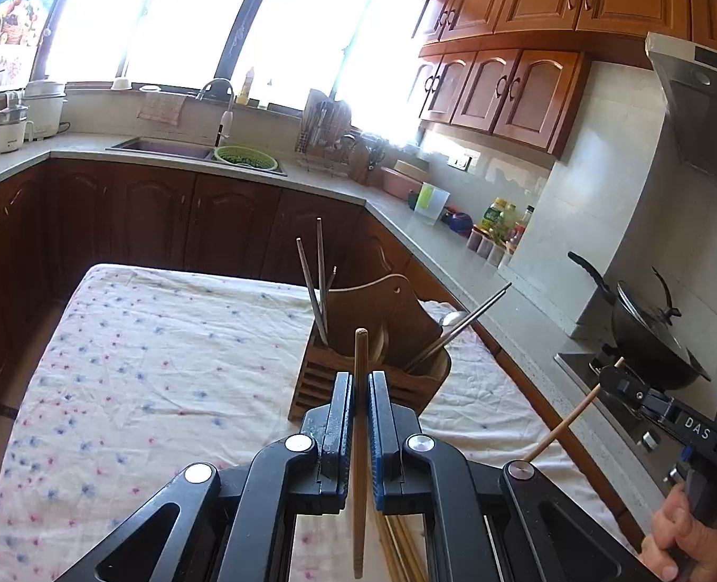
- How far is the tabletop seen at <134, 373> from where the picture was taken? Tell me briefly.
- Roughly 0.31 m.
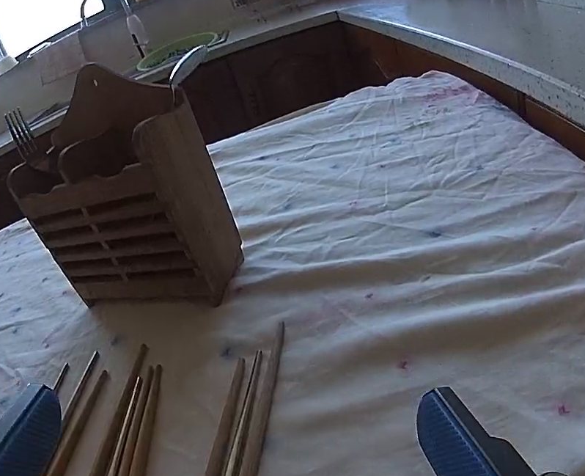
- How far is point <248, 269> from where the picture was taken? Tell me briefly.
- Roughly 0.34 m.
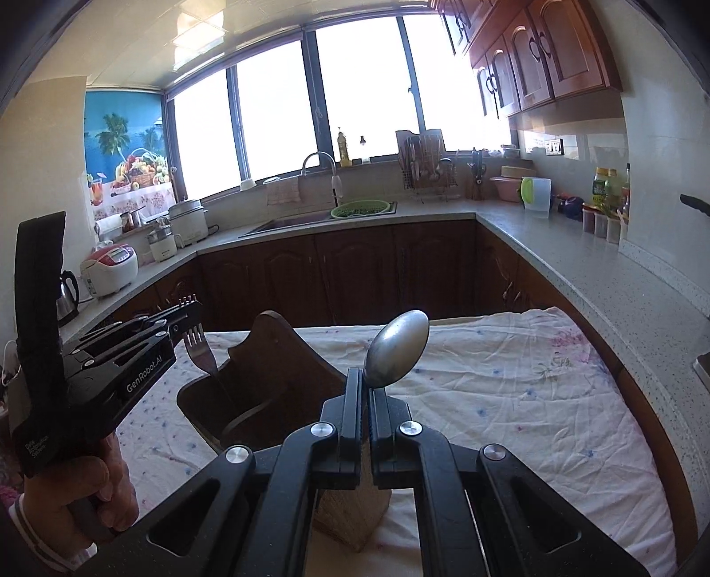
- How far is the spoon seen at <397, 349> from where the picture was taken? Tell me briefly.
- Roughly 0.11 m.
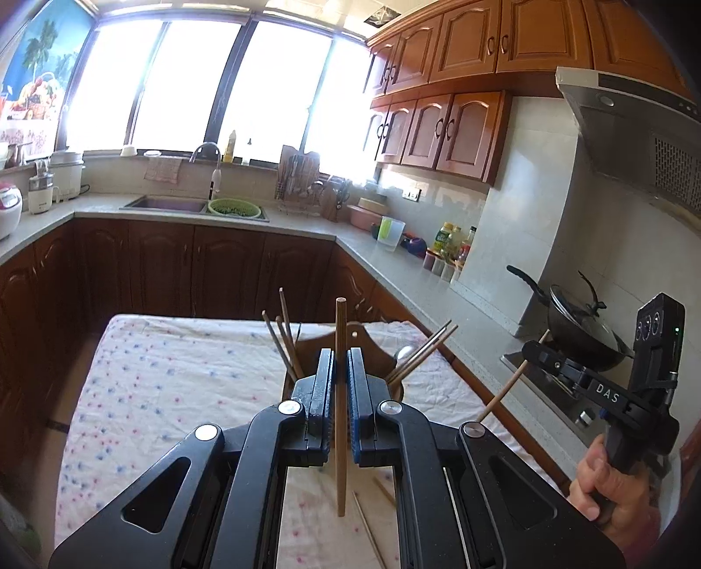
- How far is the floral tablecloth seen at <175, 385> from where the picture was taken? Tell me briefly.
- Roughly 0.37 m.
